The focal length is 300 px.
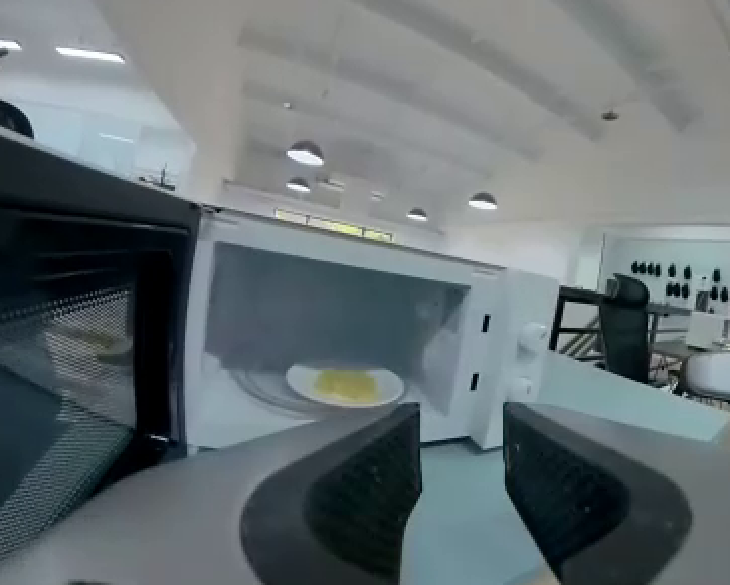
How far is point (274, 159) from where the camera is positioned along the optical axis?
5.823 m

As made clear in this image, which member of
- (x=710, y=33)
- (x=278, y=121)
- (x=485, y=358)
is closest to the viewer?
(x=485, y=358)

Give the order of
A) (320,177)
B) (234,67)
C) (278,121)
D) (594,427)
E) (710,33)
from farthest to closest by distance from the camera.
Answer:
(320,177), (278,121), (234,67), (710,33), (594,427)

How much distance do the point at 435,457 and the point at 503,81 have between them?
425.9cm

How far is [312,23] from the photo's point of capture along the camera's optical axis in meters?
2.946

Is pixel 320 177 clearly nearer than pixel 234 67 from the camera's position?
No

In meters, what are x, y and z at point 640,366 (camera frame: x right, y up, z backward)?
(1.472, -0.477, -1.220)

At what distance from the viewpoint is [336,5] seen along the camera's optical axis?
2.604m

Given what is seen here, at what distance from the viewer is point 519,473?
92 mm

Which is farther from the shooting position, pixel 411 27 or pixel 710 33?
pixel 411 27

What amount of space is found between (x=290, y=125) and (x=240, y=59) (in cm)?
150.4

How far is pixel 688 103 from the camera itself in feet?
6.051

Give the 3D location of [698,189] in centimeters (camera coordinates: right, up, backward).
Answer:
(433.3, 131.6, -228.5)

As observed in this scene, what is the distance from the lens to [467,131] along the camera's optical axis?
4.325 m

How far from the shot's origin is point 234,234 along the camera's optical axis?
11.31 inches

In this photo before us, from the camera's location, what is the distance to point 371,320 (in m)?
0.603

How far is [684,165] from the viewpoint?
2.419m

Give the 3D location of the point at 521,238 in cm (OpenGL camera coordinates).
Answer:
(292.7, 101.6, -515.3)

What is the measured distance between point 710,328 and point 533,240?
160.54 inches

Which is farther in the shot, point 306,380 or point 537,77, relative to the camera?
point 537,77

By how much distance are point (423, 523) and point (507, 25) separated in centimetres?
386.3

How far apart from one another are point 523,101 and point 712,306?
15.043 feet

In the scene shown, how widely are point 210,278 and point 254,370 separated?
0.195 meters
